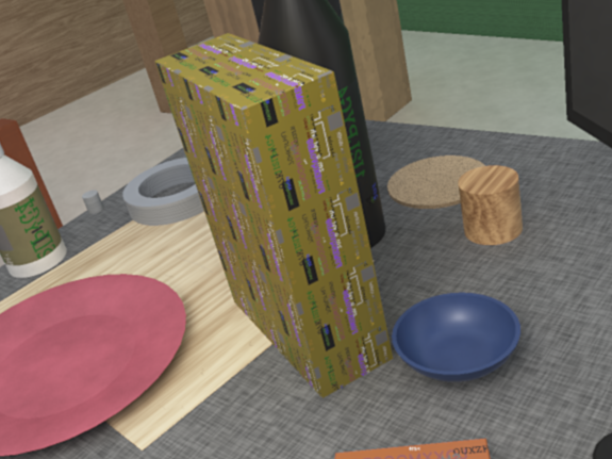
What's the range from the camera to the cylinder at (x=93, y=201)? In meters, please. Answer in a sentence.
Along the camera's viewing axis, the cylinder at (x=93, y=201) is 0.850 metres out.
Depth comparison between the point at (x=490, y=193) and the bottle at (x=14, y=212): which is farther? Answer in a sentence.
Of the point at (x=490, y=193) and the bottle at (x=14, y=212), the more distant from the viewpoint is the bottle at (x=14, y=212).
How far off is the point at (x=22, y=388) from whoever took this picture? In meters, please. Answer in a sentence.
The depth of the point at (x=22, y=388) is 0.597 metres.
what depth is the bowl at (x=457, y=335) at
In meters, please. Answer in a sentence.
Along the camera's viewing axis, the bowl at (x=457, y=335) is 0.542 metres out.
